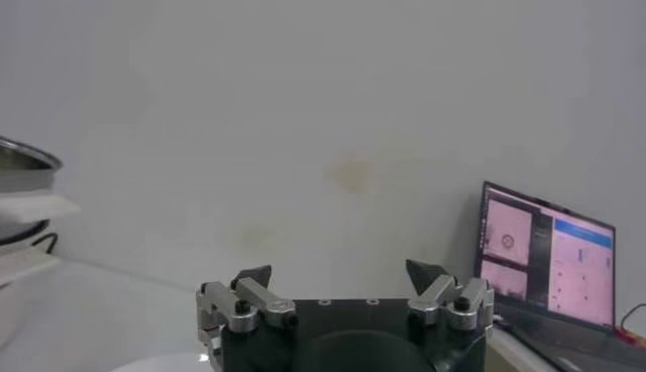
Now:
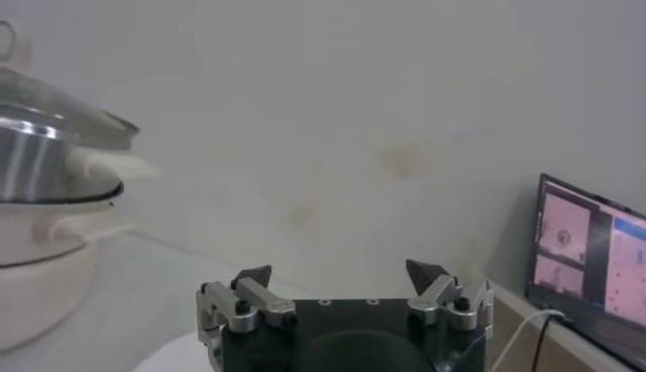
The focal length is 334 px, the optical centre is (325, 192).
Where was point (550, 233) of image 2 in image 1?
[494, 238]
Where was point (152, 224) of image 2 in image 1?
[103, 252]
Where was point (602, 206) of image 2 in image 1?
[542, 209]
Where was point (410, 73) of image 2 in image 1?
[352, 91]
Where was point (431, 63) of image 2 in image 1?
[372, 80]
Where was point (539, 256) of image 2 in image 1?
[484, 261]
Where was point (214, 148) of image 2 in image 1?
[162, 172]
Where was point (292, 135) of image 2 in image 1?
[239, 157]
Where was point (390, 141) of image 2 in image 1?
[336, 157]
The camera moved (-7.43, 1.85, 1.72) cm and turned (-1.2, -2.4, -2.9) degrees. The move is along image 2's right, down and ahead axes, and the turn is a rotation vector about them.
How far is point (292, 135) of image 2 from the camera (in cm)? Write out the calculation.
In image 1: (239, 157)
Lens distortion: small
With the camera's turn undone = (239, 157) rotated by (1.2, 2.4, 2.9) degrees = (256, 146)
Disparity in x = 256 − 292 = -36 px
Pixels from centre = 256 − 325 = -69 px
Depth = (focal length × move right − pixels from centre × move ahead) ÷ disparity = (334 × (-7.43) − (-69) × 1.72) ÷ (-36) = (-2481.62 − (-118.68)) ÷ (-36) = -2362.94 ÷ (-36) = 65.6 cm
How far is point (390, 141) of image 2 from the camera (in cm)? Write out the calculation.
In image 1: (336, 157)
Lens distortion: small
With the camera's turn undone = (336, 157) rotated by (1.2, 2.4, 2.9) degrees = (352, 151)
Disparity in x = 352 − 390 = -38 px
Pixels from centre = 352 − 325 = 27 px
Depth = (focal length × move right − pixels from centre × move ahead) ÷ disparity = (334 × (-7.43) − 27 × 1.72) ÷ (-38) = (-2481.62 − 46.44) ÷ (-38) = -2528.06 ÷ (-38) = 66.5 cm
